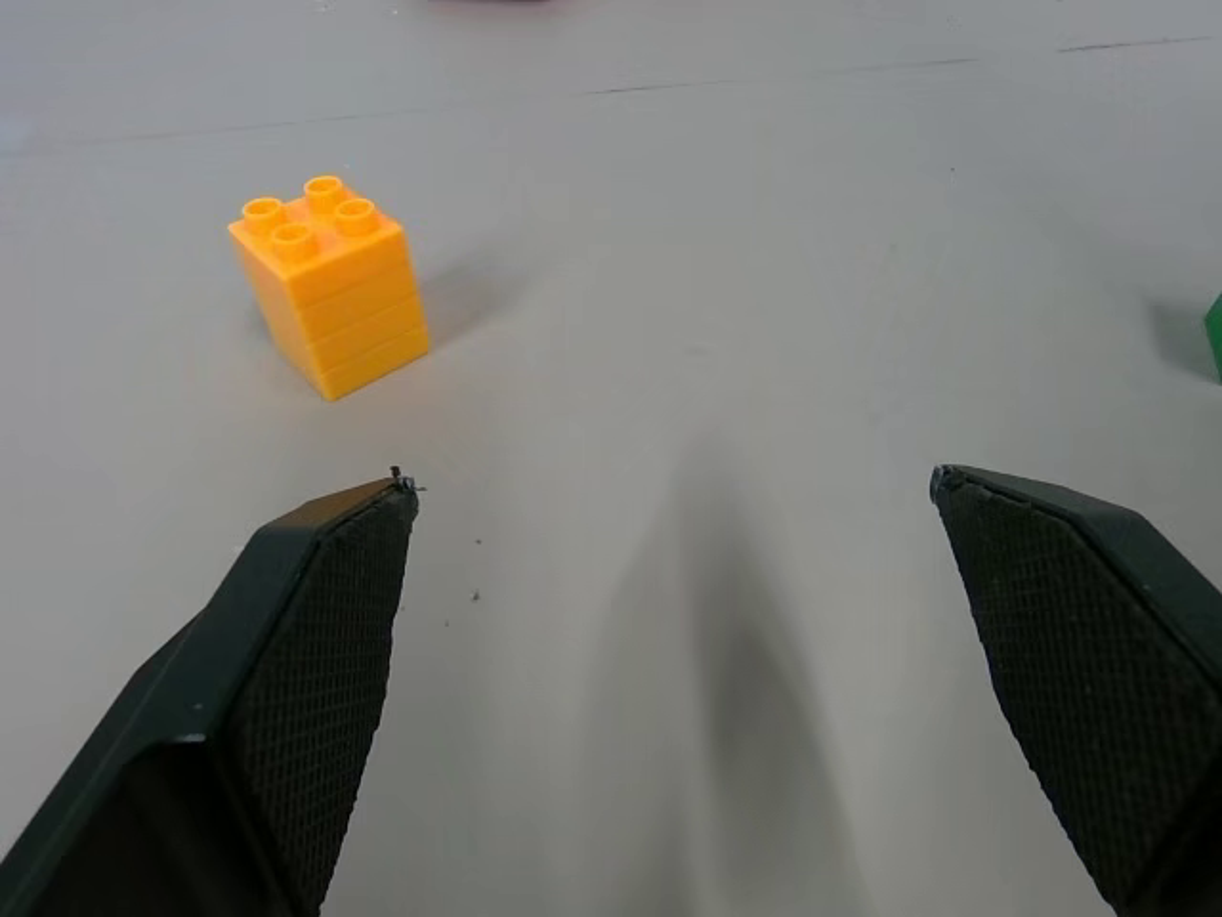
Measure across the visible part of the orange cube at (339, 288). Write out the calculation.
Physical size ≈ 4.9 cm
Edges: (302, 195), (376, 379)
Apparent size = √((376 − 302)² + (379 − 195)²) = 198 px
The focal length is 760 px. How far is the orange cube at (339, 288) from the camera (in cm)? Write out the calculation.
Distance = focal length × physical size ÷ apparent size = 760 × 4.9 ÷ 198 = 18.8 cm
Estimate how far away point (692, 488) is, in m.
0.170
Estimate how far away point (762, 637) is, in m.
0.144
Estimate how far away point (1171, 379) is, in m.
0.198
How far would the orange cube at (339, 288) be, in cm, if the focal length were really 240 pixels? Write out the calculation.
Distance = focal length × physical size ÷ apparent size = 240 × 4.9 ÷ 198 = 5.9 cm
